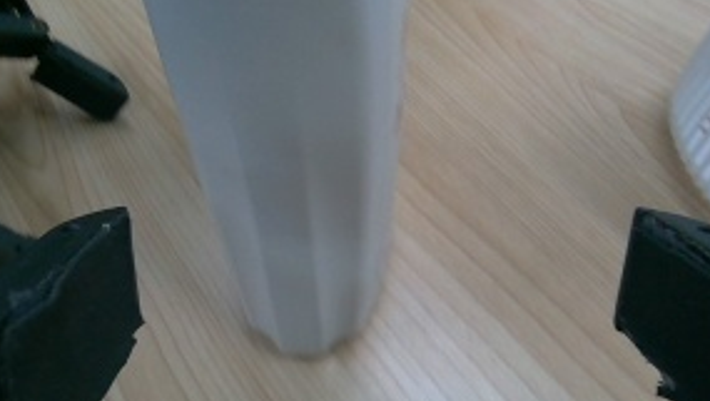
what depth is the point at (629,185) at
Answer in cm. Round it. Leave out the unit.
23
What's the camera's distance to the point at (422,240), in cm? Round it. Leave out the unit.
22
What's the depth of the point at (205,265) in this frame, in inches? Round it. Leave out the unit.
8
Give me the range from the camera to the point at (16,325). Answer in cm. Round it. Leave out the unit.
6
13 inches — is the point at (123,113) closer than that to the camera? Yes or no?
Yes
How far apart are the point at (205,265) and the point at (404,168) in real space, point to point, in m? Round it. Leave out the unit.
0.09
